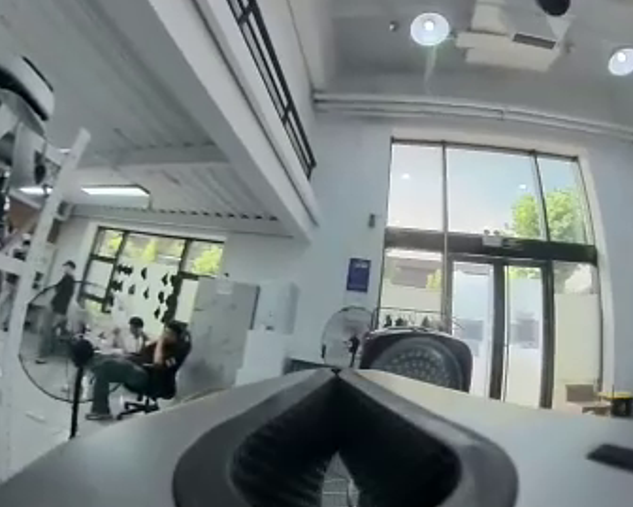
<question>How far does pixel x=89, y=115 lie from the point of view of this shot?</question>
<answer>2.15 meters</answer>
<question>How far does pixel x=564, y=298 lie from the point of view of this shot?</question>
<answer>3.53 meters</answer>
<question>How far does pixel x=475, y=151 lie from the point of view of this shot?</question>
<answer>4.48 meters</answer>
